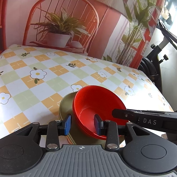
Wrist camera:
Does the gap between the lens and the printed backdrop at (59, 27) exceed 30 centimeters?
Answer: yes
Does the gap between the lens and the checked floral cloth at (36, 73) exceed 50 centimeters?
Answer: no
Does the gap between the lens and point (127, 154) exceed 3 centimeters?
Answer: yes
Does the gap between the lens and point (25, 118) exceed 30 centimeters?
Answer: no
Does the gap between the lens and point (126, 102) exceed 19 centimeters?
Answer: yes
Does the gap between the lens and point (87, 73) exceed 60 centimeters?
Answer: no
